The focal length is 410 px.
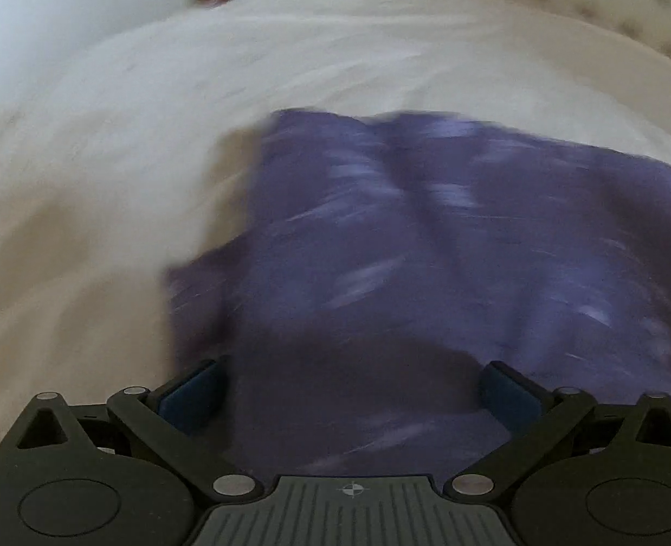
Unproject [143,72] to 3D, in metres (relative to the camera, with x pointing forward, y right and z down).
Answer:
(0.437, -0.250, -0.257)

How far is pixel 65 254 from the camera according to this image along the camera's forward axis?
0.215m

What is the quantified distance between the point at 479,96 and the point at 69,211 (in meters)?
0.473

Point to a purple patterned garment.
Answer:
[465,259]

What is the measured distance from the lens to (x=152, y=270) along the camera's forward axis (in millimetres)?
216

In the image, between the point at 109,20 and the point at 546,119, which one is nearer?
the point at 546,119

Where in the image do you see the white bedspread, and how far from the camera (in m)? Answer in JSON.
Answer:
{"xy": [303, 74], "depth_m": 0.450}

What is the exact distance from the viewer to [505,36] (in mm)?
767

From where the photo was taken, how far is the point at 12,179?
26.2cm

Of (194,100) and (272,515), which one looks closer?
(272,515)

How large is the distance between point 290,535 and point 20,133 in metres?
0.458

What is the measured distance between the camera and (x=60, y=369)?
0.163m

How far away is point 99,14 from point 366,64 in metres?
1.131

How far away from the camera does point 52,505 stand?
0.155 feet

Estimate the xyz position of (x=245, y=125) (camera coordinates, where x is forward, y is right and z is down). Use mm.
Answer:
(347, -83, -133)

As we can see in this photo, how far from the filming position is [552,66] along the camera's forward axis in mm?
660

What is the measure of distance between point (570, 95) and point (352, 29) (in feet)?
1.316

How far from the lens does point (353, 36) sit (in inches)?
23.90

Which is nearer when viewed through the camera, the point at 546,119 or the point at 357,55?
the point at 546,119
